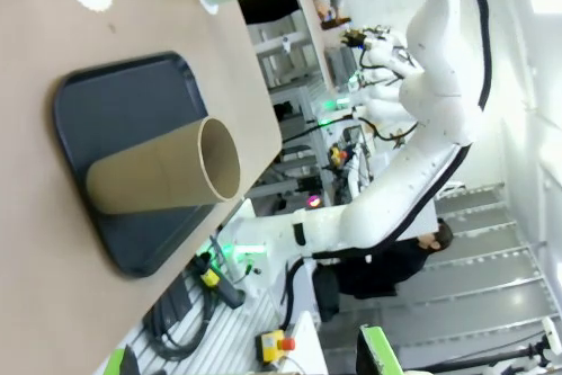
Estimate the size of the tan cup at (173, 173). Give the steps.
Real size: about 16.5 cm
Opposite edges: (92, 200), (237, 152)
Size in pixels = sqrt((237 - 92)^2 + (200 - 152)^2) = 153 px
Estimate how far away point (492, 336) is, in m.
3.009
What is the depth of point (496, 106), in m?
3.911
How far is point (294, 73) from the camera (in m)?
2.476
